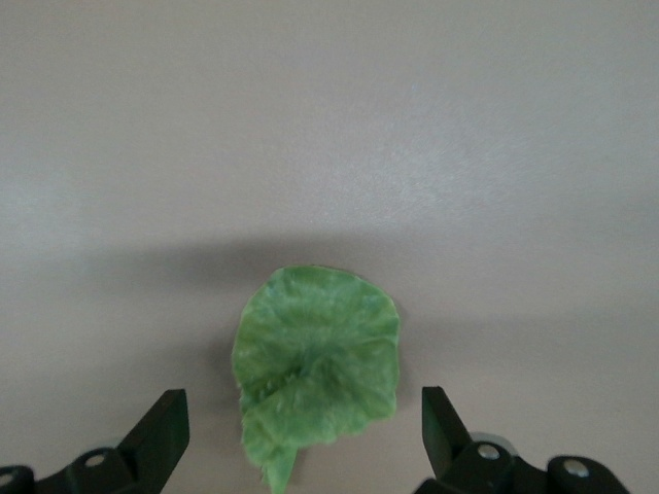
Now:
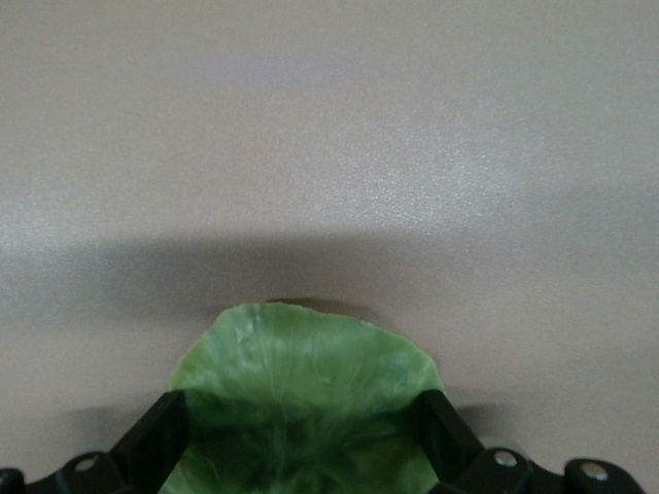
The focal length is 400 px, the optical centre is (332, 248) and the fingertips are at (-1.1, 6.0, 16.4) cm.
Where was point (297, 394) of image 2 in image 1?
[316, 312]
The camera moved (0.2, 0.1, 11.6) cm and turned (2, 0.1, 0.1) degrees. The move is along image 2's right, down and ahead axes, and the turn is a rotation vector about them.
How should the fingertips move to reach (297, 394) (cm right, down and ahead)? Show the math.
Match in image 1: (316, 312)
Lens distortion: small
Corrected for the turn = (316, 312) rotated by (-2, -0.1, -0.1) degrees = (315, 326)
Shift in y = 326 - 394 = -68 px
Pixels from centre = 326 - 248 = 78 px
Depth = (focal length * move down - pixels from centre * move ahead) / shift = (400 * 0.1 - 78 * 11.6) / (-68) = (40 - 904.8) / (-68) = -864.8 / (-68) = 12.7 cm
Right of the camera = (x - centre x) * depth / focal length = (297 - 332) * 12.7 / 400 = -1.1 cm
Down from the camera = (y - centre y) * depth / focal length = (394 - 248) * 12.7 / 400 = 4.6 cm
From the fingertips = (right, down, depth) - fingertips = (-1.1, 4.6, 12.7) - (-1.1, 6.0, 16.4) = (0.0, -1.4, -3.7) cm
Between the fingers? maybe
